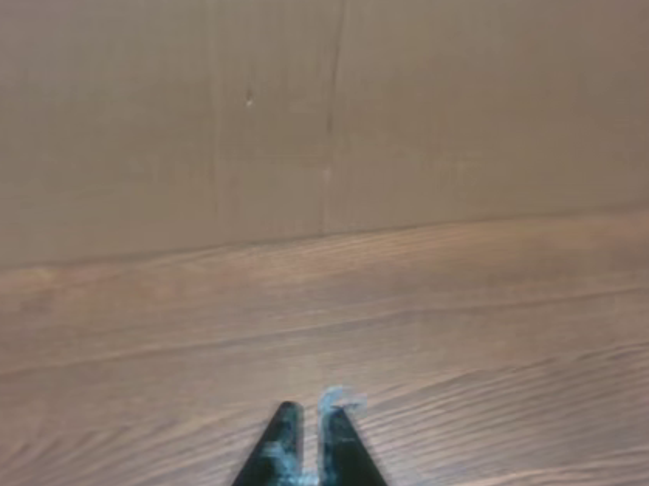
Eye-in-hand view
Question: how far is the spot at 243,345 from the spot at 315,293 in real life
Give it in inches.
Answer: about 4.8 inches

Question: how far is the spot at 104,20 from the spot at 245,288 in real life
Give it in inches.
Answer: about 13.6 inches

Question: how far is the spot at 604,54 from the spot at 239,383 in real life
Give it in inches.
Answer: about 23.7 inches

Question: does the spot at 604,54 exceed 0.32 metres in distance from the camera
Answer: yes

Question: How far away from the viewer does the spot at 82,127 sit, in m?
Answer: about 0.557 metres

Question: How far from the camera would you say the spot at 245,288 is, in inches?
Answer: about 26.2 inches

